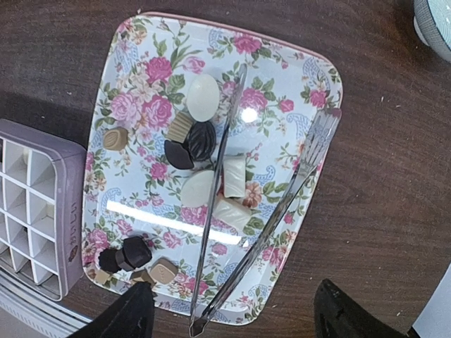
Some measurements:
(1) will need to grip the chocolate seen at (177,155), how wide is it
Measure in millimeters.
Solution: about 19 mm
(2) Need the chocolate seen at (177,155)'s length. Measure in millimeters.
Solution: about 27 mm
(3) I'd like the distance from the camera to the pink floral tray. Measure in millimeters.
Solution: about 197 mm
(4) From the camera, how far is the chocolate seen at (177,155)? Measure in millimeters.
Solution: about 203 mm
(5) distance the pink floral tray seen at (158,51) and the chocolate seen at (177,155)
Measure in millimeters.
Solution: about 99 mm
